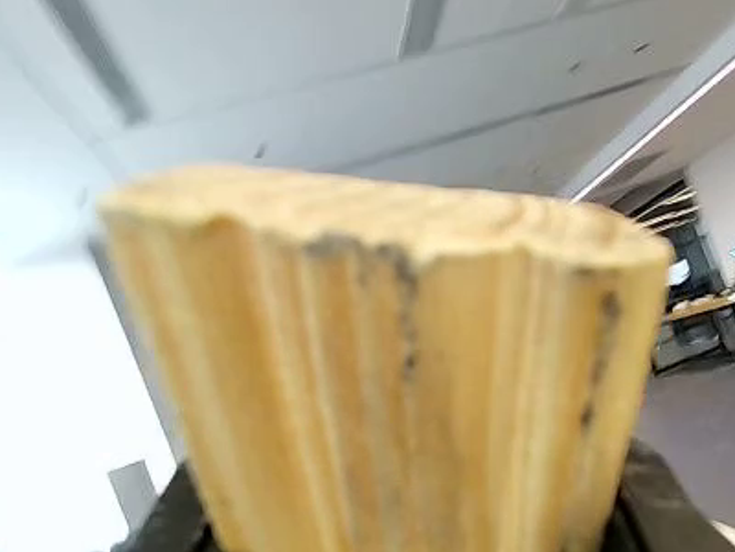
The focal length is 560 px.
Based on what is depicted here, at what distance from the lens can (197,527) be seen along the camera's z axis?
2.47 inches

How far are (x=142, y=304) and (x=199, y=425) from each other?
14 millimetres

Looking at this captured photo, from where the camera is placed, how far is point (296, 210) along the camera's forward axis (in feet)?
0.20

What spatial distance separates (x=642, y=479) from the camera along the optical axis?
6.1 cm

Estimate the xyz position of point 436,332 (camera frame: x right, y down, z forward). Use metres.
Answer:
(0.007, 0.005, 0.054)

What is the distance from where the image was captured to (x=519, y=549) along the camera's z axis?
56mm

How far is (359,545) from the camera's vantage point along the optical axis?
0.06 meters

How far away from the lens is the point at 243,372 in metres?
0.06

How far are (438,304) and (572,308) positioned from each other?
0.01 metres

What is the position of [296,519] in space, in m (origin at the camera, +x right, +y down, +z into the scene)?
(-0.008, 0.026, 0.058)

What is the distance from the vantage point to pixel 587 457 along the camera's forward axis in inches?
2.16

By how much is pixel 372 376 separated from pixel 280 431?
0.038ft

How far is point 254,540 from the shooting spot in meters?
0.06

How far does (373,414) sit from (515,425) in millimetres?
14

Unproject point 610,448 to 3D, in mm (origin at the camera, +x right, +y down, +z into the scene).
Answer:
(26, 19, 56)

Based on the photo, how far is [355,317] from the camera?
0.06 metres
